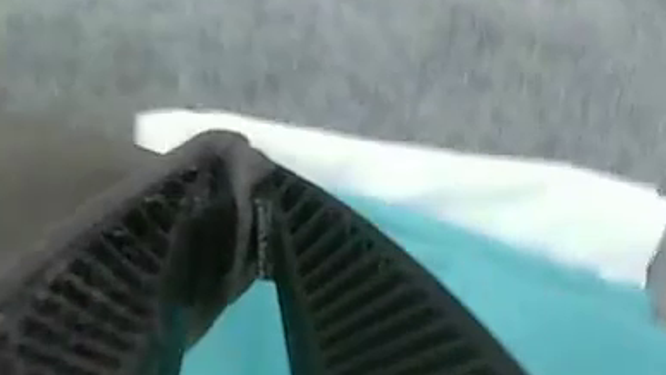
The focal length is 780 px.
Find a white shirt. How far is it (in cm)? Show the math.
Pixel: (470, 179)
Endpoints: (171, 108), (660, 241)
Size in pixels = √((660 − 171)² + (241 − 108)²) = 507 px
Physical size ≈ 16.5 cm
Depth = focal length × physical size / size in pixels = 780 × 16.5 / 507 = 25.4 cm
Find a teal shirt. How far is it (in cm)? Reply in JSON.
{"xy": [520, 325], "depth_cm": 23.0}
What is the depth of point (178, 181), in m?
0.12
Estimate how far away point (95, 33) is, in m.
0.26
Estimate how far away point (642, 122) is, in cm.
29.3
